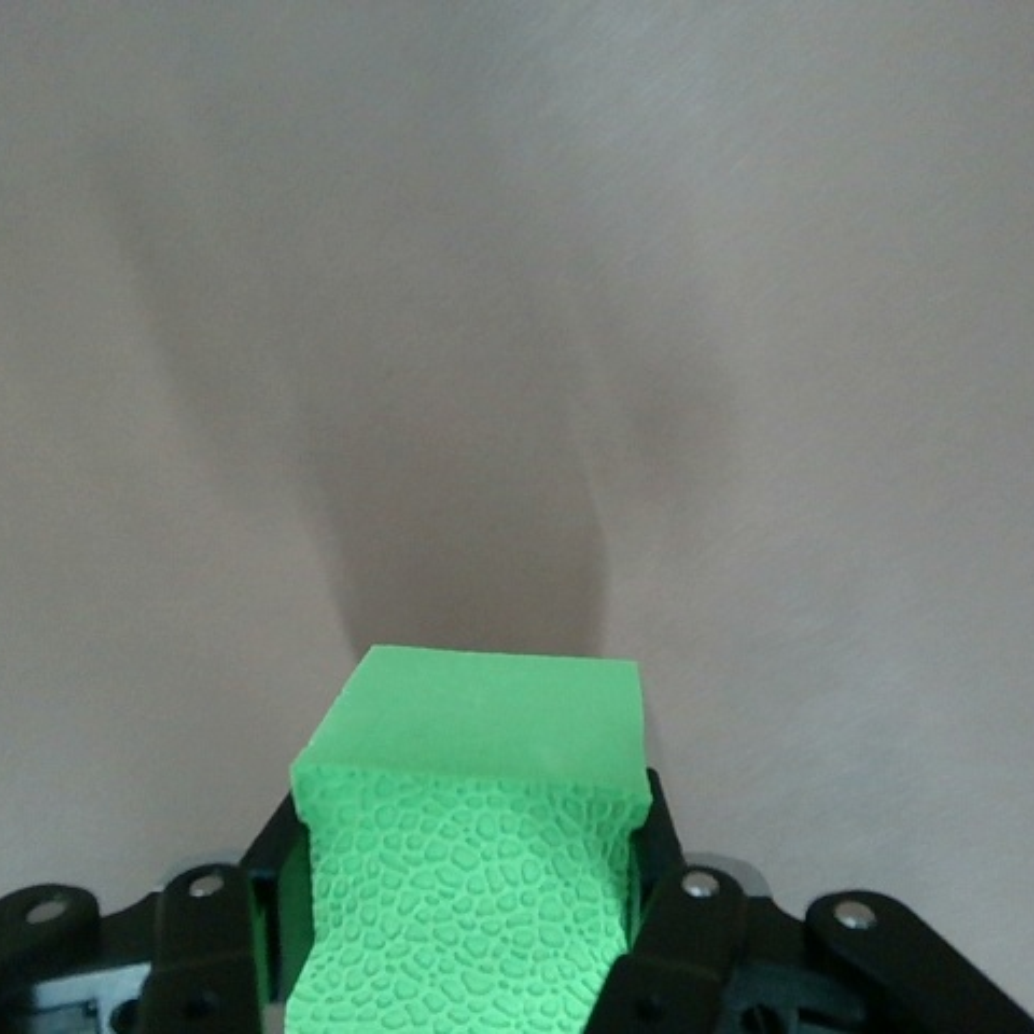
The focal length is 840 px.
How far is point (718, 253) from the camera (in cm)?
20.3
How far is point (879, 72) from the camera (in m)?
0.190
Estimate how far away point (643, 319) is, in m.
0.209
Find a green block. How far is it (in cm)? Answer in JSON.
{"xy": [472, 798], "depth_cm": 12.9}
